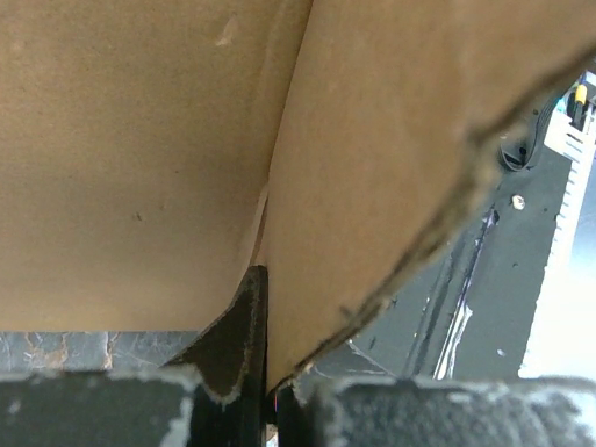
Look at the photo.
[request] Is the spot at x=559, y=139 nearer the camera than the spot at x=263, y=289 is? Return a boolean.
[reply] false
[request] Give me the range from the camera to the spot at x=130, y=322. A rough figure will do.
[reply] In this image, the depth of the spot at x=130, y=322 is roughly 0.26 m.
[request] Between the spot at x=29, y=350 and the spot at x=497, y=322, which is nearer the lens?
[reply] Between the spot at x=497, y=322 and the spot at x=29, y=350, the one more in the foreground is the spot at x=29, y=350.
[request] The spot at x=263, y=289 from the spot at x=171, y=445, distance? A rough figure will do.
[reply] The Euclidean distance from the spot at x=263, y=289 to the spot at x=171, y=445 measures 0.09 m.
[request] Which is further off, the spot at x=177, y=319 or the spot at x=171, y=445?
[reply] Comparing the spot at x=177, y=319 with the spot at x=171, y=445, the object at greater depth is the spot at x=177, y=319.
[request] Please give distance of the spot at x=130, y=322 from the spot at x=29, y=350. A rough figure will do.
[reply] The distance separating the spot at x=130, y=322 and the spot at x=29, y=350 is roughly 0.05 m.
